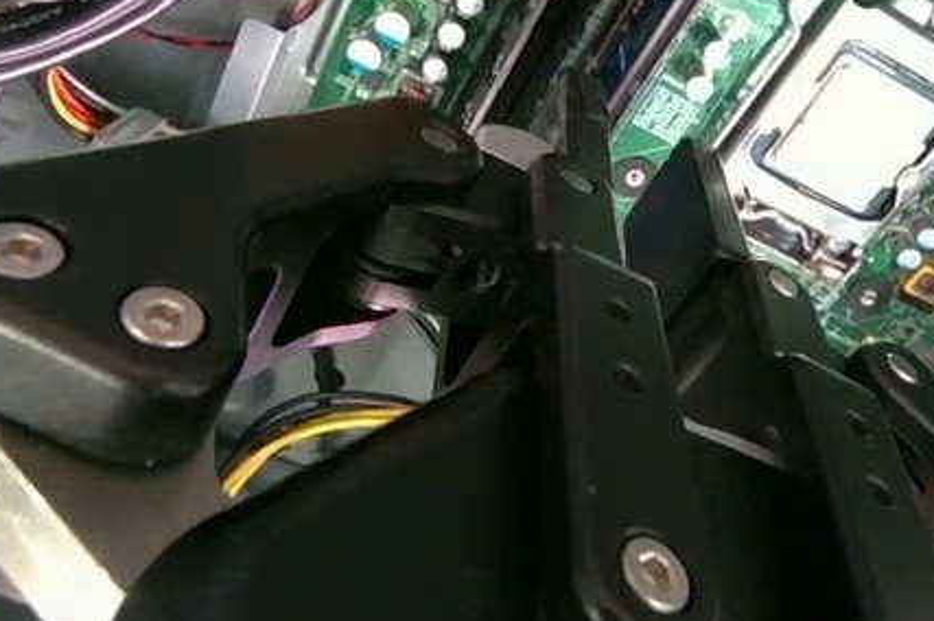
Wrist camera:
Prompt: Is the processor socket at x=858, y=114's width bigger than 3in? Return a boolean.
Response: false

Prompt: please estimate depth for the processor socket at x=858, y=114
Answer in inches. Just the number.
Response: 8.0

